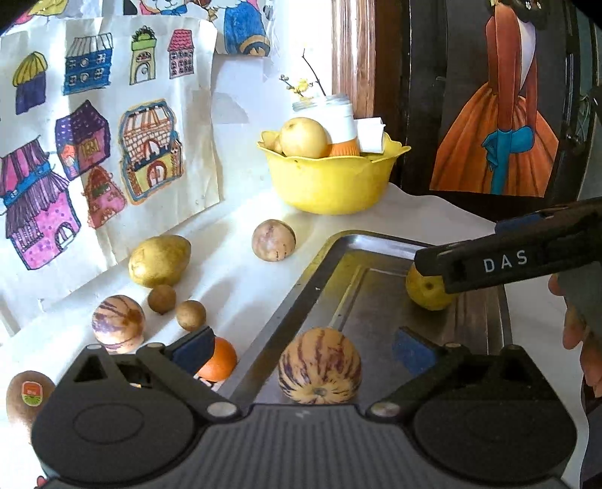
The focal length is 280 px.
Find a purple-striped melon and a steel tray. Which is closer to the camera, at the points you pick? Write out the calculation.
Purple-striped melon: at (320, 367), depth ≈ 15.2 cm
Steel tray: at (324, 263), depth ≈ 29.0 cm
Compare the depths: 15.2 < 29.0
Answer: purple-striped melon
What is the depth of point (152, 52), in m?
0.200
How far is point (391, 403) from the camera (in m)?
0.061
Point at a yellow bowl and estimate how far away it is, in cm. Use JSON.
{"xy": [331, 181], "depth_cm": 32.3}
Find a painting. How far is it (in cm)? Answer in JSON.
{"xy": [497, 113], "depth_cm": 57.7}
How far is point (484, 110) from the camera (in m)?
0.571
